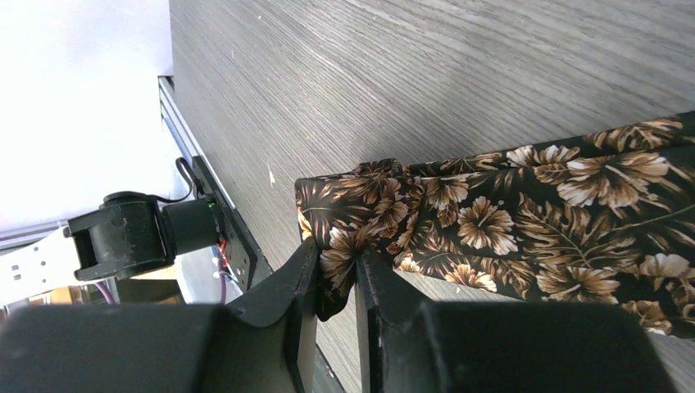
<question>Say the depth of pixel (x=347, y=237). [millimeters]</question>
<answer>123</answer>
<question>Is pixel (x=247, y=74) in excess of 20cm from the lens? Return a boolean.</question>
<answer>true</answer>
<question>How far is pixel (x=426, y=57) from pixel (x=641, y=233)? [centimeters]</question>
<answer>10.2</answer>
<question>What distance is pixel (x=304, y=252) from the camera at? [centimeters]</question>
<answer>11.9</answer>
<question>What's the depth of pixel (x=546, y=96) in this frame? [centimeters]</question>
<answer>11.7</answer>
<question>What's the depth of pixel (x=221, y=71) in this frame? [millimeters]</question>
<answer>358</answer>
